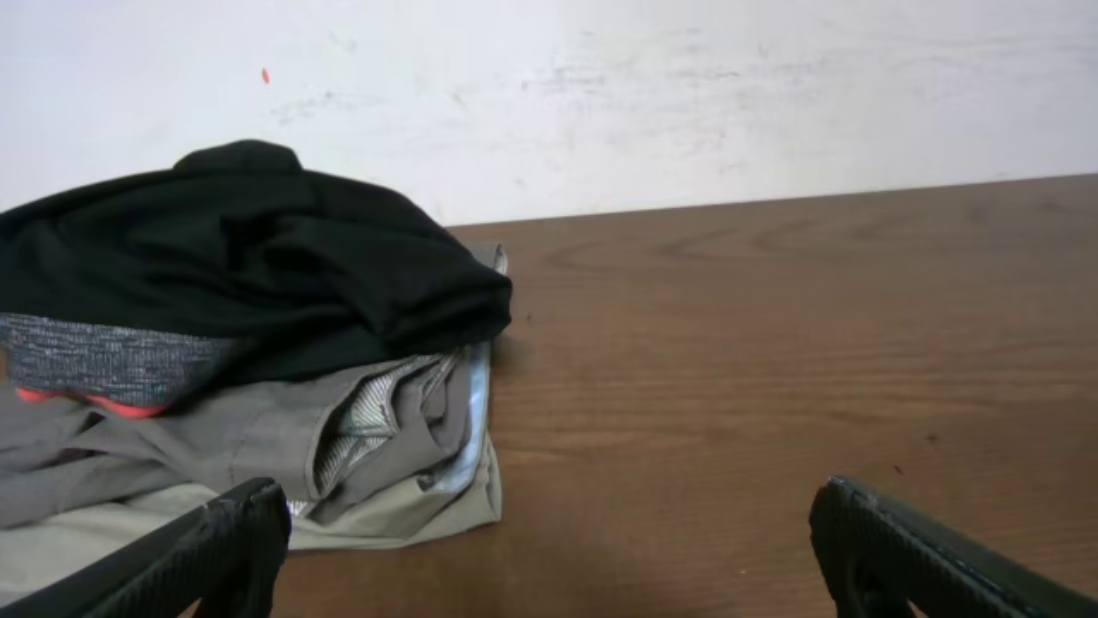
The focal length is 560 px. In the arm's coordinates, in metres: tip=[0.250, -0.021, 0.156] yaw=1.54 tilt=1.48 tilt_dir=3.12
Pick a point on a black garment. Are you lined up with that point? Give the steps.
Black garment: pixel (242, 249)
Spot straight below the gripper: below the image
Gap right in the image ≈ -0.150 m
Gap up in the image ≈ 0.176 m
Image right, in the arm's axes = (cos(yaw), sin(yaw)) = (cos(1.54), sin(1.54)) = (0.031, 1.000)
Image up, in the arm's axes = (-sin(yaw), cos(yaw)) = (-1.000, 0.031)
Move = gap right × image right + gap up × image up = -0.150 × (0.031, 1.000) + 0.176 × (-1.000, 0.031) = (-0.181, -0.145) m
Target = tip + move = (0.250, -0.021) + (-0.181, -0.145) = (0.069, -0.166) m
Length of the move = √((-0.181)² + (-0.145)²) = 0.232 m
Lined up (within 0.02 m)? 0.232 ≥ 0.02, so no
